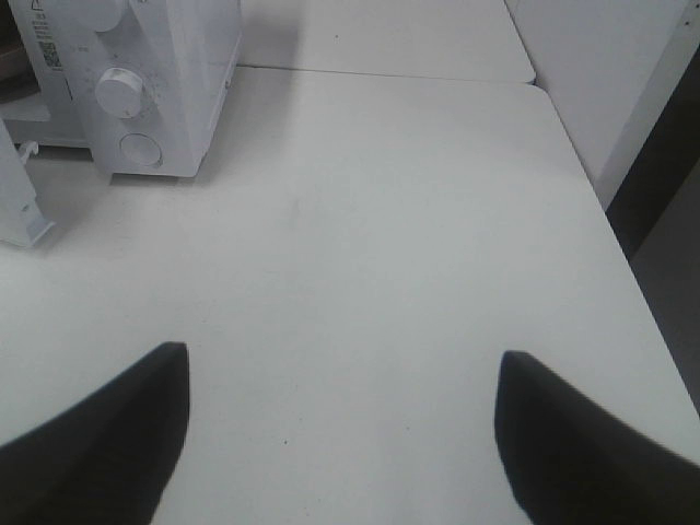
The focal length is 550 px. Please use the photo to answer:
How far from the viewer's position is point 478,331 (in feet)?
1.393

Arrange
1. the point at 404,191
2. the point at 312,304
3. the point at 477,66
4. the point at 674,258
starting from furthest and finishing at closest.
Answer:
1. the point at 674,258
2. the point at 477,66
3. the point at 404,191
4. the point at 312,304

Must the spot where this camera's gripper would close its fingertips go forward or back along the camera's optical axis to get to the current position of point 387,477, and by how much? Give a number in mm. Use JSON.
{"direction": "forward", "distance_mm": 222}

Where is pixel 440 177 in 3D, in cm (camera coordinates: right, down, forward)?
(9.2, -6.6, 55.6)

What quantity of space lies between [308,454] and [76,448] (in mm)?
297

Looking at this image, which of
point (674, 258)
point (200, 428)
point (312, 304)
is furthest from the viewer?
point (674, 258)

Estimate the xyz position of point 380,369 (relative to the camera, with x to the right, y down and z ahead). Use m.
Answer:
(0.022, 0.092, 0.396)

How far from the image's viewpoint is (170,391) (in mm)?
103

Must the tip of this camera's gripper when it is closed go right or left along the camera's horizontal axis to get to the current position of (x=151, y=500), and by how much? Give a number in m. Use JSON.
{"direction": "left", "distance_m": 0.035}

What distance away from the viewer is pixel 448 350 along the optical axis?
1.348 ft

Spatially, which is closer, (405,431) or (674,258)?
(405,431)

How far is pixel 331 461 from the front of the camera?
1.140 ft

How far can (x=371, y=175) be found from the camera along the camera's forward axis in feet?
1.813

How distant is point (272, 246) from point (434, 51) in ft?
1.333

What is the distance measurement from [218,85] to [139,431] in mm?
527

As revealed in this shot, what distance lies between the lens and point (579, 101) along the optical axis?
619 millimetres

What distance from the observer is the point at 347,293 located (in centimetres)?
44.4

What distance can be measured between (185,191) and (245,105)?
156 millimetres

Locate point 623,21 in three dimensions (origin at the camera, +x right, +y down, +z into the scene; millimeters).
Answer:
(265, -214, 535)

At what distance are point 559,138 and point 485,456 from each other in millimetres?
395

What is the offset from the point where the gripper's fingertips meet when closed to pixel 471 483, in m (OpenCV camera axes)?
(0.076, 0.119, 0.222)

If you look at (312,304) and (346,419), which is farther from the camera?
(312,304)

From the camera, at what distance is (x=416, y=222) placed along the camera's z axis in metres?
0.508

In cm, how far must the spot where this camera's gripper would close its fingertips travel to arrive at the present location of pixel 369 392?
27.3

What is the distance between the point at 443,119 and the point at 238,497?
0.455 m

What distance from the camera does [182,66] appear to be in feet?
1.449

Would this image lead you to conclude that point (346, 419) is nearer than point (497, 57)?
Yes
